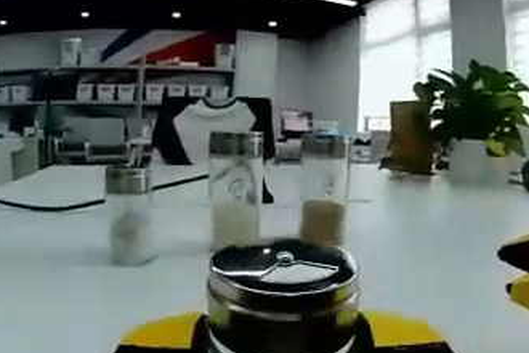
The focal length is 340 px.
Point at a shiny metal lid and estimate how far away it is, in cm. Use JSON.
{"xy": [226, 145], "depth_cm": 31.6}
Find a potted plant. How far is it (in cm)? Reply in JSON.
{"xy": [478, 113], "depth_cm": 83.2}
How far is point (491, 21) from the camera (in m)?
2.279
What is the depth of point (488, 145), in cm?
80.2
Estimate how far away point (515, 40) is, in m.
2.112
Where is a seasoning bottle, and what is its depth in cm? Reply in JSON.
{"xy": [326, 153], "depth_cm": 35.3}
